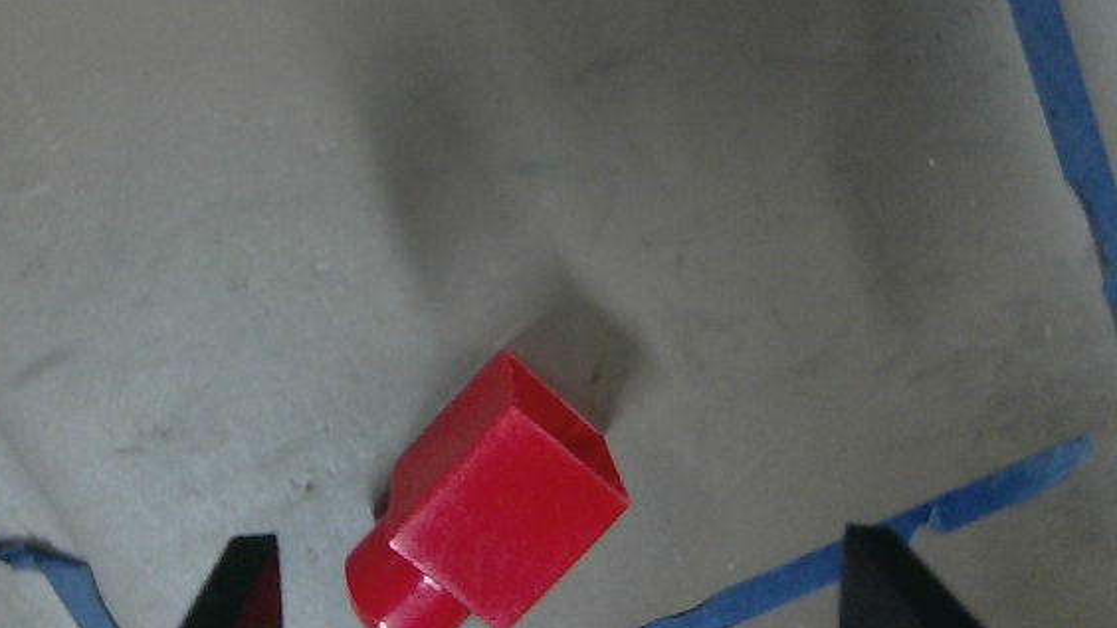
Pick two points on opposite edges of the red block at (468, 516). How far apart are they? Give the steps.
Actual size ≈ 4.1 cm
Opposite edges: (404, 455), (545, 589)
Apparent size = sqrt((545 - 404)^2 + (589 - 455)^2) = 195 px
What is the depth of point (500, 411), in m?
0.173
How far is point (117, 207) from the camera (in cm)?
18.8
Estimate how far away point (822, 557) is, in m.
0.212
